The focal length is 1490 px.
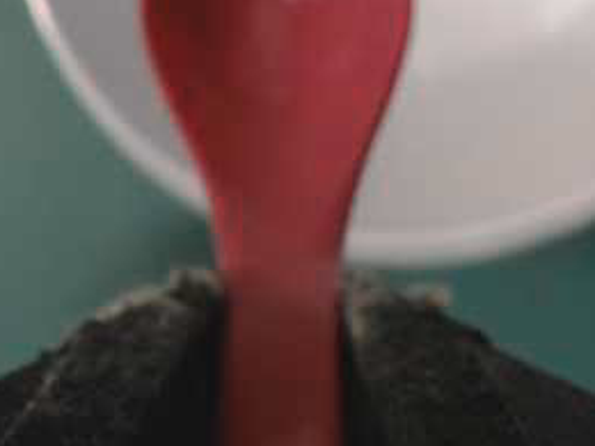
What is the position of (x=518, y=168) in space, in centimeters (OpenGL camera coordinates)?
(4.5, 1.1, -30.0)

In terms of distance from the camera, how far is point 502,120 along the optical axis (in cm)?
31.6

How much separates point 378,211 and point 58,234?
0.108 m

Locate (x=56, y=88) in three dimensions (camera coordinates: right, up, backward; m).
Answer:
(-0.061, 0.034, -0.375)

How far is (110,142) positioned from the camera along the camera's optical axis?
0.371m

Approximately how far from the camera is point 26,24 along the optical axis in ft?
1.235

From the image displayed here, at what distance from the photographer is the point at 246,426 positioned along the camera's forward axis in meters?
0.151

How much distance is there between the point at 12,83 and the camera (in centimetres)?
37.7

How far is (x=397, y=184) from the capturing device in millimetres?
306

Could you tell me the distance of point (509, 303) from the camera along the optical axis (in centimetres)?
34.8

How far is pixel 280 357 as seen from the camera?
15.5 cm

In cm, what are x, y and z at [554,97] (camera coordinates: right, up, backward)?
(5.4, 2.7, -31.5)

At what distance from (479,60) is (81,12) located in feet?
0.291

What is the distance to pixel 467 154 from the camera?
1.017 ft
